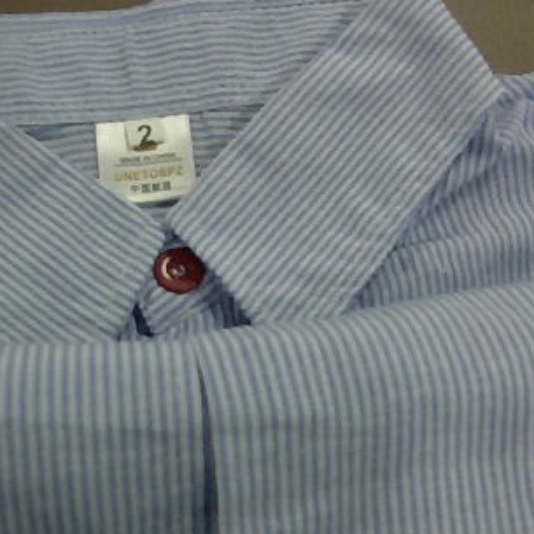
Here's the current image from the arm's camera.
Side to side, the width of the label at x=144, y=154 is about 2.5 centimeters.
